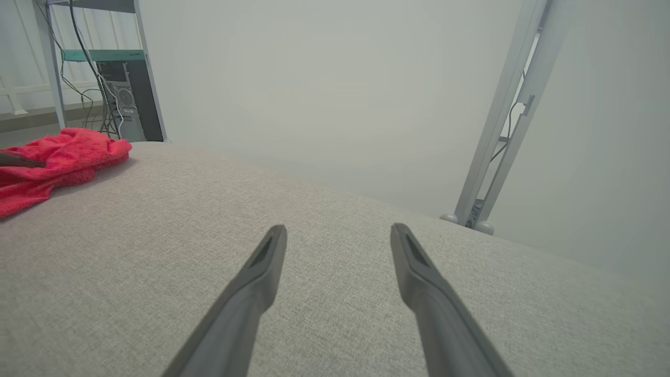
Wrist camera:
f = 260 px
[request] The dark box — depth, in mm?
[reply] 1201 mm or so.
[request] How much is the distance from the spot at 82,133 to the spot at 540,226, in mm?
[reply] Straight line: 782 mm.
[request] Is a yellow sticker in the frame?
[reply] No
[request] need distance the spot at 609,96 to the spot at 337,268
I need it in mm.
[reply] It comes to 530 mm.
